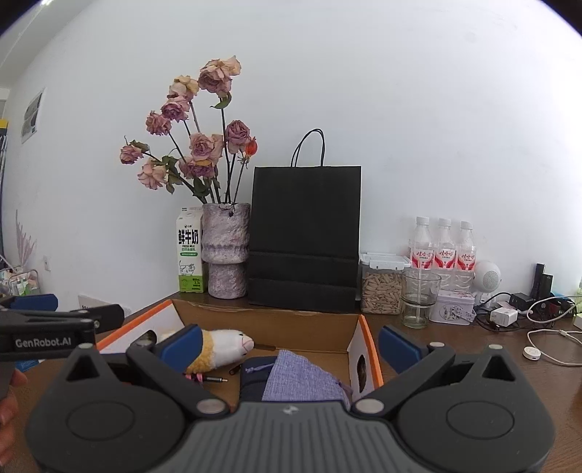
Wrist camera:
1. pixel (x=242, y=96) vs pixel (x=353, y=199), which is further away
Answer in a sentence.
Comparing pixel (x=353, y=199) and pixel (x=242, y=96), the more distant object is pixel (x=242, y=96).
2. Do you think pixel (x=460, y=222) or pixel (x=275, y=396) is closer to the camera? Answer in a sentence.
Between pixel (x=460, y=222) and pixel (x=275, y=396), the one that comes first in depth is pixel (x=275, y=396).
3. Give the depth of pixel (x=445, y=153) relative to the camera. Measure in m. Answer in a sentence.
Pixel (x=445, y=153) lies at roughly 0.572 m from the camera.
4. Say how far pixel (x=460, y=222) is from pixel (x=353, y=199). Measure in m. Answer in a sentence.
The 3D distance between pixel (x=460, y=222) and pixel (x=353, y=199) comes to 0.306 m.
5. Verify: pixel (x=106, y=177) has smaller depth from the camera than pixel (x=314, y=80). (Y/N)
N
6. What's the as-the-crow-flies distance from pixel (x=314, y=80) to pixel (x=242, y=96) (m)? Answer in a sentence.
Between pixel (x=314, y=80) and pixel (x=242, y=96), the distance is 0.214 m.
